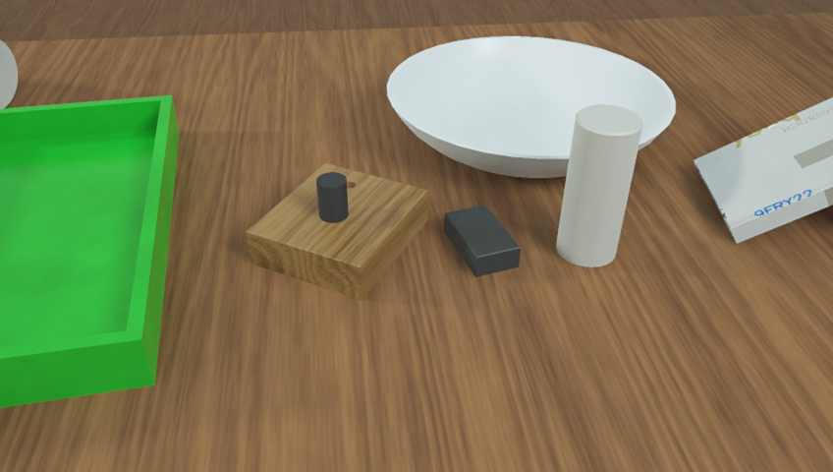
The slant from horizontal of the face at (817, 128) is 32 degrees.
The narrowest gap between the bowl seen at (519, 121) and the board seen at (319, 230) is 2.8 cm.
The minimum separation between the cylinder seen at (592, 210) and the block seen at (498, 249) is 2.3 cm.
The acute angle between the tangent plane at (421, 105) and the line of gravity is 50 degrees.
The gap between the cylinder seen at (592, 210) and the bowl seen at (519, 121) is 1.6 cm.
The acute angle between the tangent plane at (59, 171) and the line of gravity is 90 degrees.
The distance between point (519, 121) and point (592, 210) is 15.1 cm.
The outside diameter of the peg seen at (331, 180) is 1.4 cm.
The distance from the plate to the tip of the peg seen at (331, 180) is 2.0 cm.
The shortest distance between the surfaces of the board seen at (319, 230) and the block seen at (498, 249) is 1.2 cm.
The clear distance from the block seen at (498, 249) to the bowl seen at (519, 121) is 2.3 cm.
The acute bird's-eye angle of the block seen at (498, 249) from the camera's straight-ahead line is 21 degrees.
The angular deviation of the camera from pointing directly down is 54 degrees.
